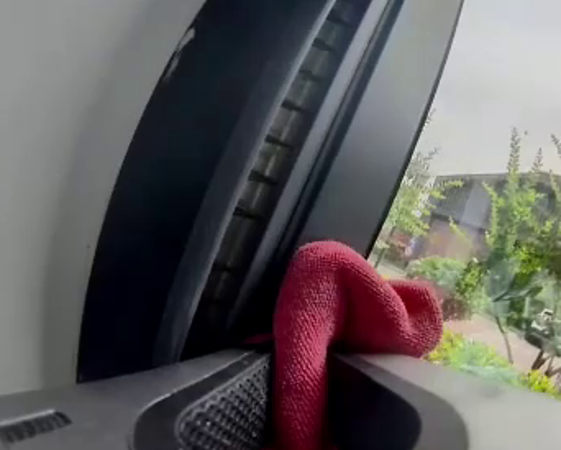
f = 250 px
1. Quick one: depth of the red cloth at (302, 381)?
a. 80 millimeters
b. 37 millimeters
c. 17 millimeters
a.
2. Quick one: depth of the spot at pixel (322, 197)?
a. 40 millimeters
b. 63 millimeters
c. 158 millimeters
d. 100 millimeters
d.
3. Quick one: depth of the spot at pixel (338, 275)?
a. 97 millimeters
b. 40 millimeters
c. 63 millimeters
a.
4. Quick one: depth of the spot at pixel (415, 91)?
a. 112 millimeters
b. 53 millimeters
a.
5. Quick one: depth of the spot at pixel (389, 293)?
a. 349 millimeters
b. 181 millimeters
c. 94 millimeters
c.
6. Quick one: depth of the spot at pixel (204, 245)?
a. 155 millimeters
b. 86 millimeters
b.
